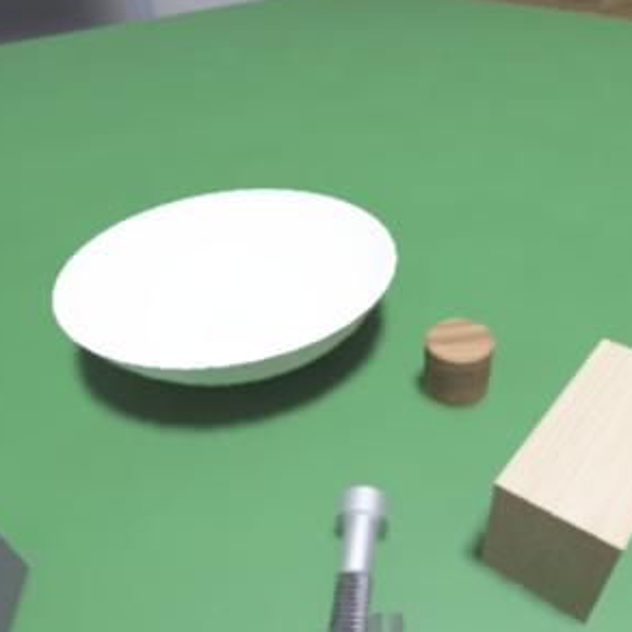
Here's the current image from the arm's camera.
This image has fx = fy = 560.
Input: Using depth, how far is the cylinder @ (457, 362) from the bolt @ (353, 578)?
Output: Close to 98 millimeters.
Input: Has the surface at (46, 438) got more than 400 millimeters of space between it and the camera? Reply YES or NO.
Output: NO
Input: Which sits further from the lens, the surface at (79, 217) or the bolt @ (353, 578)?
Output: The surface at (79, 217) lies farther out.
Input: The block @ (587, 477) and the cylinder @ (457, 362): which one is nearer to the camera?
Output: The block is the nearer one.
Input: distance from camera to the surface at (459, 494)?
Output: 199 millimeters or so.
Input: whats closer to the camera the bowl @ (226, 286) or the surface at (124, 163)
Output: The bowl @ (226, 286) is nearer.
